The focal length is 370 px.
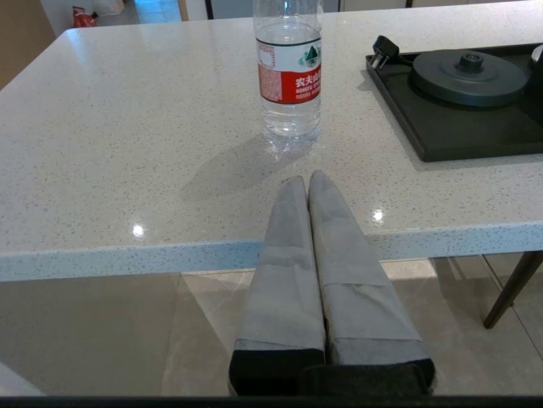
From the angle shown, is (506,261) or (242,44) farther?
(506,261)

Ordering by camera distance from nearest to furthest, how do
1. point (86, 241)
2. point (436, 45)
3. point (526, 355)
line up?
point (86, 241), point (436, 45), point (526, 355)

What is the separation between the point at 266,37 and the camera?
0.332 meters

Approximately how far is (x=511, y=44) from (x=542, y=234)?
0.411 meters

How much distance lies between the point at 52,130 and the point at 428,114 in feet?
1.548

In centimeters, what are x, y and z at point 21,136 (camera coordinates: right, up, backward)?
(-31.4, 8.5, -46.6)

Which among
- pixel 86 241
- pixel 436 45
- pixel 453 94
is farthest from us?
pixel 436 45

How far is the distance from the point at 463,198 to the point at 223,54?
1.482 feet

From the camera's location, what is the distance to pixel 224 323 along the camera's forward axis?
1.319 m

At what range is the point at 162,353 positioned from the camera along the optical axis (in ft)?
3.856

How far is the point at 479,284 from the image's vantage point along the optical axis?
1301mm

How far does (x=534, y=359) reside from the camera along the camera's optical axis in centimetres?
111.5

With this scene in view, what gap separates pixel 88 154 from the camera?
1.401 ft

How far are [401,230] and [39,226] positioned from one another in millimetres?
334

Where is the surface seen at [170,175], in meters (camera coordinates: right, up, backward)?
(-0.106, 0.030, -0.391)

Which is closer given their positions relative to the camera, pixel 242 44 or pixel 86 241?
pixel 86 241

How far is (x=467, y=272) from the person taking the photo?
133.7 cm

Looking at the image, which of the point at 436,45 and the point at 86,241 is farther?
the point at 436,45

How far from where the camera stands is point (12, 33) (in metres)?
2.304

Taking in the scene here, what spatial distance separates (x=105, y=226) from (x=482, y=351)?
1.228 metres

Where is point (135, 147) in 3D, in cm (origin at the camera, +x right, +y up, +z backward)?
(-15.8, 6.6, -43.4)

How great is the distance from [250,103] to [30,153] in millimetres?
274

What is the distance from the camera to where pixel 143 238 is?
32.9 cm
